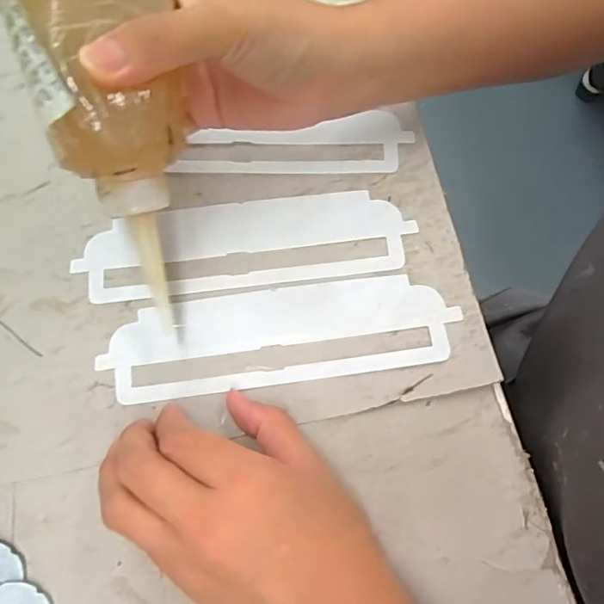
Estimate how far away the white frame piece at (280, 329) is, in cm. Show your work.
Endpoints: (95, 361), (462, 311)
Real size: about 20.1 cm
Size in pixels = sqrt((462 - 95)^2 + (361 - 311)^2) = 370 px
Focal length: about 490 px
Distance = focal length * real size / size in pixels = 490 * 20.1 / 370 = 26.6 cm
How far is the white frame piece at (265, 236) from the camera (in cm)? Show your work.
Endpoints: (71, 264), (416, 225)
Real size: about 20.0 cm
Size in pixels = sqrt((416 - 71)^2 + (264 - 225)^2) = 347 px
Distance = focal length * real size / size in pixels = 490 * 20.0 / 347 = 28.2 cm
